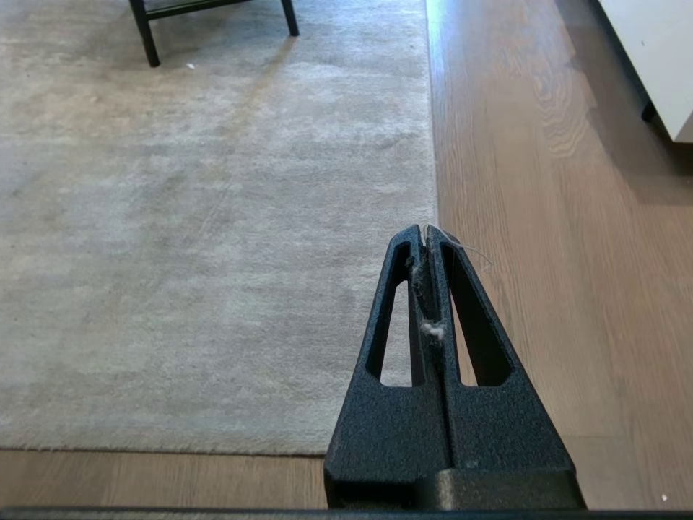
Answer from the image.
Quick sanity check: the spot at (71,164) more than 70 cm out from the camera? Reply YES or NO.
YES
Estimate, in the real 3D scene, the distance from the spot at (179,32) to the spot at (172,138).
Looks like 48.2 cm.
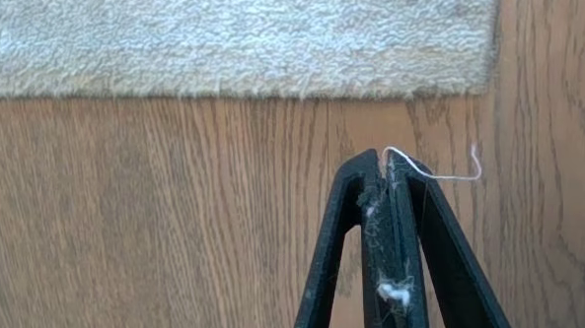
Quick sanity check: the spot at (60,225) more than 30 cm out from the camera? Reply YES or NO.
YES
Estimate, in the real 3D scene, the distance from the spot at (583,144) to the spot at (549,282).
Looks like 11.2 cm.
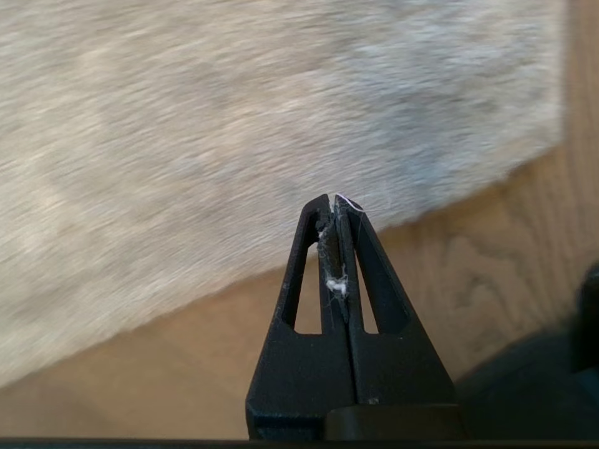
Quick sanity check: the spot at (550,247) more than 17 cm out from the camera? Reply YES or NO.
YES
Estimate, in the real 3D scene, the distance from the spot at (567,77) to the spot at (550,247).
Looks like 17.5 cm.
